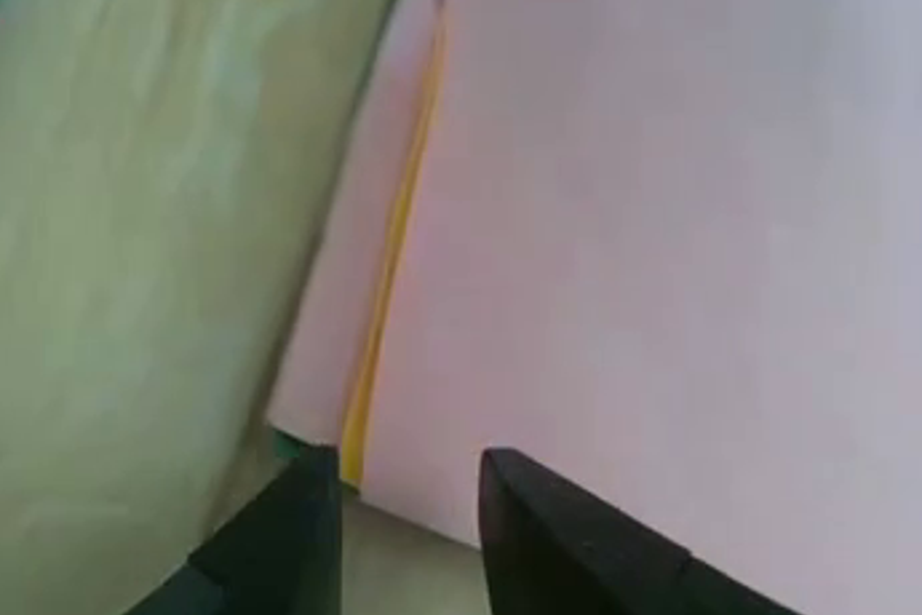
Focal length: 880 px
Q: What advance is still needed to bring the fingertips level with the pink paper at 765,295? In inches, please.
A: 3.3 inches
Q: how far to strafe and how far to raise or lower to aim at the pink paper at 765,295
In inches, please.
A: right by 3.2 inches and up by 0.0 inches
